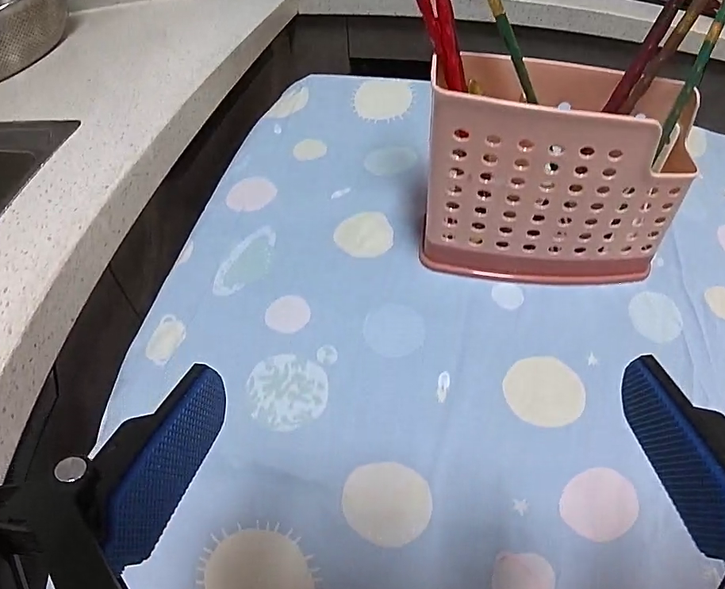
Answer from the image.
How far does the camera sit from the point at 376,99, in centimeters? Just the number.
48.4
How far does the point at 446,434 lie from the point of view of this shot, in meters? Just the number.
0.277
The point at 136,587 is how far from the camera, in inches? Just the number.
8.7
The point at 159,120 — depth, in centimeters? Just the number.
39.9
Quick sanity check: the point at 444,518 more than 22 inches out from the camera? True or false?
false
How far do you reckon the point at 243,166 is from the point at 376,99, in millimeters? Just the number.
160
